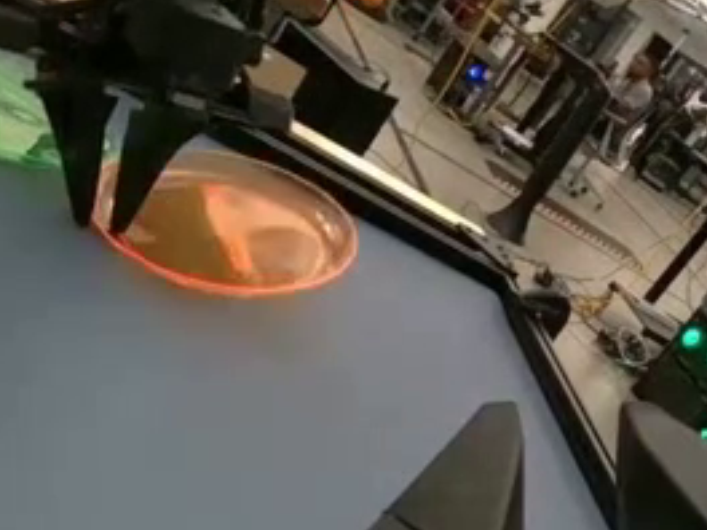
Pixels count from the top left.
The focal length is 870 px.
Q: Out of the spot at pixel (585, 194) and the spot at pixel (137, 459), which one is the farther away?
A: The spot at pixel (585, 194) is deeper.
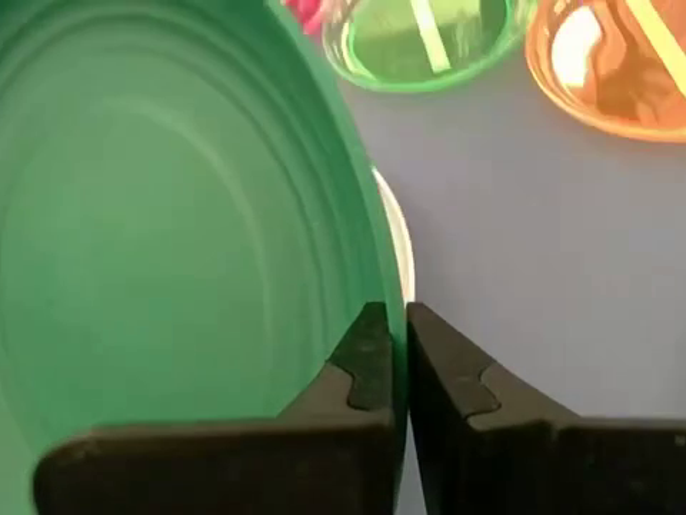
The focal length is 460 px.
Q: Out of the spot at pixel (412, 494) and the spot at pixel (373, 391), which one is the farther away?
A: The spot at pixel (412, 494) is deeper.
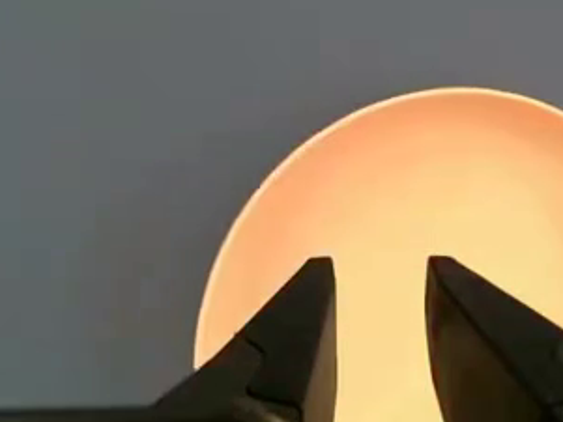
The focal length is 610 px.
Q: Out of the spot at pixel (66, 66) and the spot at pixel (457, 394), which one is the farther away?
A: The spot at pixel (66, 66) is deeper.
